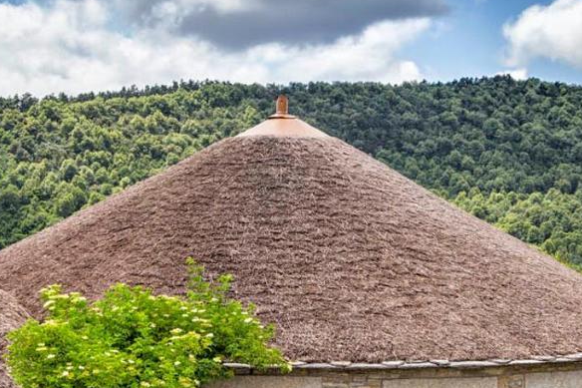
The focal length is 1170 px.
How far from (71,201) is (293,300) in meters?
23.2

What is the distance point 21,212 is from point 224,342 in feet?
83.9

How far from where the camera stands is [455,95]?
163 ft

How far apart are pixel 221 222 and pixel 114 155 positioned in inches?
1041

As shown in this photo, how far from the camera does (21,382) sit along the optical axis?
13594 mm

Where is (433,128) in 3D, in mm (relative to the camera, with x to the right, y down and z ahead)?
(5731, -2646, 47443)

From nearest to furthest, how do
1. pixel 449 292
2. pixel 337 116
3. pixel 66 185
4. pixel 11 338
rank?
1. pixel 11 338
2. pixel 449 292
3. pixel 66 185
4. pixel 337 116

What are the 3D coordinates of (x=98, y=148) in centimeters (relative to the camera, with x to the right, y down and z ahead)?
(-723, -171, 4404)

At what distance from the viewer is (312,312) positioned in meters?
15.8

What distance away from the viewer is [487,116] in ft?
158

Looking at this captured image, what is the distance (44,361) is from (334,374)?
3.78m

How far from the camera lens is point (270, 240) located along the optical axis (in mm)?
17345

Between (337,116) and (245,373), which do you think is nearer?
(245,373)

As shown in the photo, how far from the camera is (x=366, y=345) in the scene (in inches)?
597

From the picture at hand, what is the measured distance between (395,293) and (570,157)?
30.0m

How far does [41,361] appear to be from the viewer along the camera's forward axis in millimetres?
13512

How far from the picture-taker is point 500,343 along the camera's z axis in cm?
1579

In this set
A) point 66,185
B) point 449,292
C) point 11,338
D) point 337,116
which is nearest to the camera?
point 11,338

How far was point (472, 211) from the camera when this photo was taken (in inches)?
1577

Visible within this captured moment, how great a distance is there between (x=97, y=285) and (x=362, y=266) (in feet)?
12.7

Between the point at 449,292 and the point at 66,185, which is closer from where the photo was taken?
the point at 449,292

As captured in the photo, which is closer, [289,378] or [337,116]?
[289,378]

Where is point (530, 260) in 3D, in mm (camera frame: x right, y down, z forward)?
(3960, 1105, 19337)
